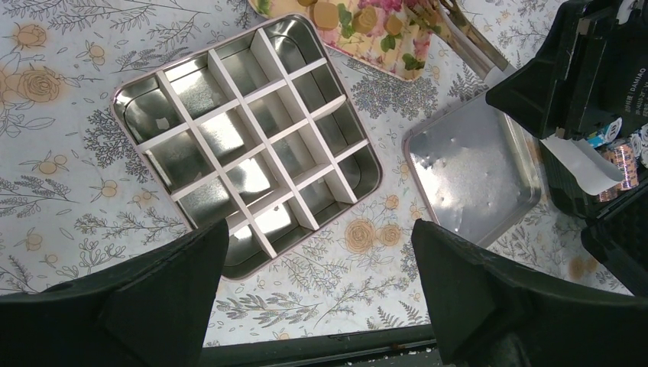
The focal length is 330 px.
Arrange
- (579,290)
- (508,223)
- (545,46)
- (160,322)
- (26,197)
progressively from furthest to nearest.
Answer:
(508,223)
(26,197)
(545,46)
(160,322)
(579,290)

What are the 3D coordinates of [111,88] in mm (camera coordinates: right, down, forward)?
(-188, -87, 285)

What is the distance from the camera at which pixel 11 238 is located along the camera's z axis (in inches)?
10.37

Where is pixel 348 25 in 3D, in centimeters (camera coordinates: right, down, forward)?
(2.6, -17.9, 36.2)

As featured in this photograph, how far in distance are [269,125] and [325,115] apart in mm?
62

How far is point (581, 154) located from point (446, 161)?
0.173 m

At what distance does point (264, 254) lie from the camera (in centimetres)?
31.2

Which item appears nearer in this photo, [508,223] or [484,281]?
[484,281]

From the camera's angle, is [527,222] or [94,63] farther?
[527,222]

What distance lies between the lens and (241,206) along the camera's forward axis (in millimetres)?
277

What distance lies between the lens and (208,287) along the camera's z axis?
0.409 ft

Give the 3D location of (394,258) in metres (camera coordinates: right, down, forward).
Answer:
(0.084, 0.087, 0.400)

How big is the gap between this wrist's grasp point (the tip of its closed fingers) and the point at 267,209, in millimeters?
143

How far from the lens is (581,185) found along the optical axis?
0.857 ft

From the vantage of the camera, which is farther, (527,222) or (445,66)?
(527,222)

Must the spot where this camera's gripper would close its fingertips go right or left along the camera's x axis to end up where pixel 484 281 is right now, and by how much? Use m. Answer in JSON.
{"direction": "right", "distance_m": 0.043}

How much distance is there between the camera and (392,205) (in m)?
0.396

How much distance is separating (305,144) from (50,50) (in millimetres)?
230

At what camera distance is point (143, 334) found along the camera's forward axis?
3.19 inches

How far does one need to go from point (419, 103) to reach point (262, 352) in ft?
1.112

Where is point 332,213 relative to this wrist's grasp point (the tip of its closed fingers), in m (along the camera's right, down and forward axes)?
(0.009, 0.008, 0.178)

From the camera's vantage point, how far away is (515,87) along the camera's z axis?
28.4cm

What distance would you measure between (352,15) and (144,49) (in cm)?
21.6

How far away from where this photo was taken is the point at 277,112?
33.9 cm

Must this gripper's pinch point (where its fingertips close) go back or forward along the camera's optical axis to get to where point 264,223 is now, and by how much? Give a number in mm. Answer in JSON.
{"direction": "forward", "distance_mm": 183}

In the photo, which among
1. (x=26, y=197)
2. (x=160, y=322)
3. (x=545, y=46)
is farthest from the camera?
(x=26, y=197)

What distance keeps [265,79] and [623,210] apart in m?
0.531
